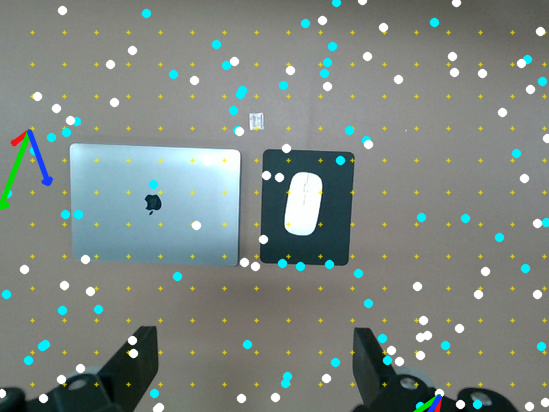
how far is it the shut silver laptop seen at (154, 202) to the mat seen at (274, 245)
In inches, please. About 9.0 inches
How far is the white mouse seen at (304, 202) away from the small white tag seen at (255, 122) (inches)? About 6.6 inches
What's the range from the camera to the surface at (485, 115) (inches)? About 23.0 inches
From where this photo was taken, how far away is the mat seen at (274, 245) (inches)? About 24.1 inches
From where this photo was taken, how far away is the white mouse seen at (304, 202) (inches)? About 23.8 inches
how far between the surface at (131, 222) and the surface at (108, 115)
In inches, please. About 7.7 inches
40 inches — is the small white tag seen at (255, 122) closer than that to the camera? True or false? True
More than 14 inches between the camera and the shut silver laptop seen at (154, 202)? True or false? True
